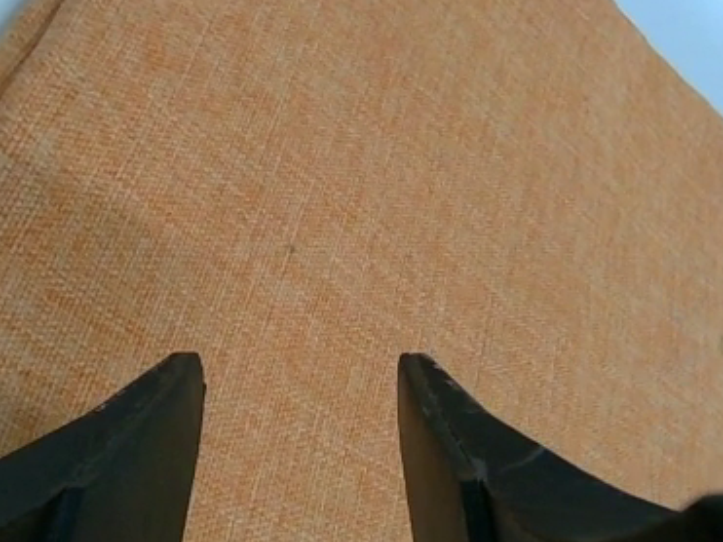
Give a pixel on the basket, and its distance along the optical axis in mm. no basket visible
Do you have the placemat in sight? yes
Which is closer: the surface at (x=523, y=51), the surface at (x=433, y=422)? surface at (x=433, y=422)
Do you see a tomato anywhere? no
